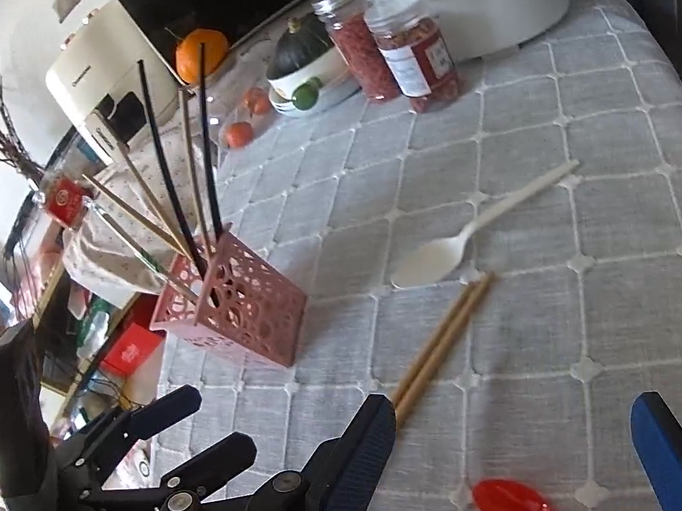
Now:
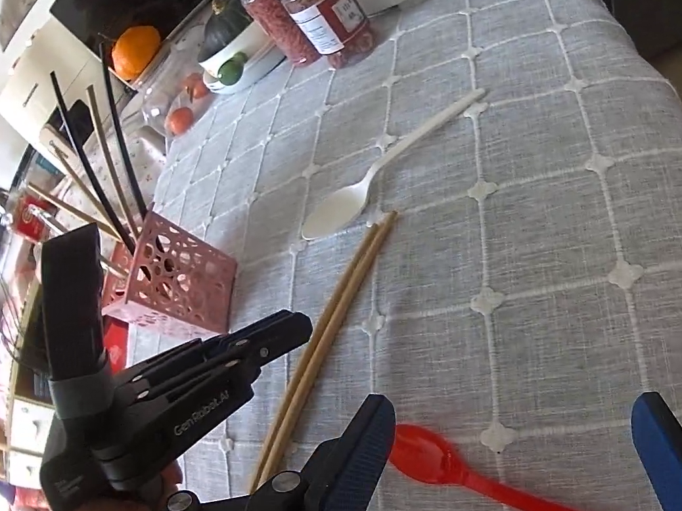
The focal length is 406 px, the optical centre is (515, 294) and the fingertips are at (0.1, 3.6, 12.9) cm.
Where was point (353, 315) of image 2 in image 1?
[445, 369]
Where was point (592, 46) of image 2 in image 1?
[680, 130]
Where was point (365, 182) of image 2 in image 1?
[462, 239]
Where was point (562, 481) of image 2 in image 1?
out of view
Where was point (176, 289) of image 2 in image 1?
[245, 316]
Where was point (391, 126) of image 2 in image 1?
[484, 183]
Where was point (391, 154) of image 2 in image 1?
[488, 215]
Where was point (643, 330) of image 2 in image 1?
out of view
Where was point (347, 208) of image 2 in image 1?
[441, 262]
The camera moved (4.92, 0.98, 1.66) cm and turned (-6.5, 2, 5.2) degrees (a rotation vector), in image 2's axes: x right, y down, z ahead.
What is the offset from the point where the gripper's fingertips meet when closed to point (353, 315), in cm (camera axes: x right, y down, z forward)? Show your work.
In image 1: (445, 369)
Lens distortion: too large to triangulate
Depth by eye ≈ 23.1 cm
Right of the camera ≈ -9.8 cm
Down from the camera ≈ 1.3 cm
From the fingertips = (right, down, depth) - fingertips = (-9.8, 1.3, 23.1) - (0.1, 3.6, 12.9) = (-9.9, -2.3, 10.2) cm
Would closing now pinch that exact spot? no
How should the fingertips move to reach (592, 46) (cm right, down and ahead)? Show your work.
In image 1: (680, 130)
Lens distortion: too large to triangulate
Depth by eye ≈ 24.7 cm
Right of the camera ≈ 5.5 cm
Down from the camera ≈ -17.8 cm
From the fingertips = (right, down, depth) - fingertips = (5.5, -17.8, 24.7) - (0.1, 3.6, 12.9) = (5.4, -21.4, 11.8) cm
Would closing now pinch that exact spot? no
